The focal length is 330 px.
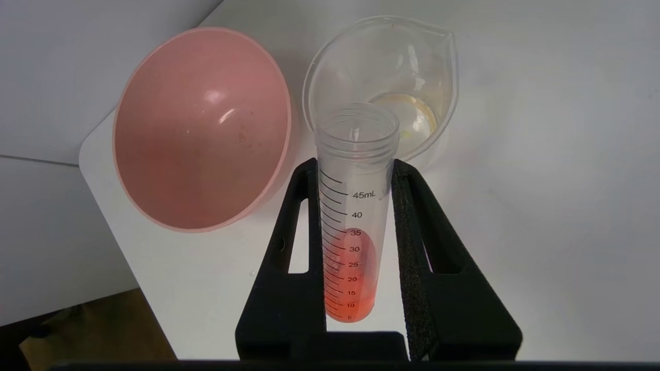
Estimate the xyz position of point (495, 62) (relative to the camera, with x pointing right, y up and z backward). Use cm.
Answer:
(13.1, 9.4, -25.7)

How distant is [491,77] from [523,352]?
0.674ft

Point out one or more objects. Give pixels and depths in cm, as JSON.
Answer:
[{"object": "tube", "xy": [353, 242], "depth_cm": 12.9}]

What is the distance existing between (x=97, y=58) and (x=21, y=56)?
0.053 meters

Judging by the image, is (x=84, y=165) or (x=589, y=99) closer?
(x=589, y=99)

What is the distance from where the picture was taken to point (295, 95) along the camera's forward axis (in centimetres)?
30.3

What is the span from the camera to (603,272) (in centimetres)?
22.6

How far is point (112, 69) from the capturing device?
0.319 metres

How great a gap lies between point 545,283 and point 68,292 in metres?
0.777

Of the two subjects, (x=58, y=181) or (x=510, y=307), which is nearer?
(x=510, y=307)

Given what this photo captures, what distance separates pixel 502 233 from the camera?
24.6cm

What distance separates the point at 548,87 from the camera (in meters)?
0.245

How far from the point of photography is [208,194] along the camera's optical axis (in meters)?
0.293

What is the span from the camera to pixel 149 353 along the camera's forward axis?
133.5 cm

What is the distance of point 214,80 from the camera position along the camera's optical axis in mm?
288

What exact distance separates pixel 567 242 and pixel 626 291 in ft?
0.148

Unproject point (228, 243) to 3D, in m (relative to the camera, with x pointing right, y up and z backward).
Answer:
(-0.093, -0.057, -0.313)

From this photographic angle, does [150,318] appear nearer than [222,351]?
No
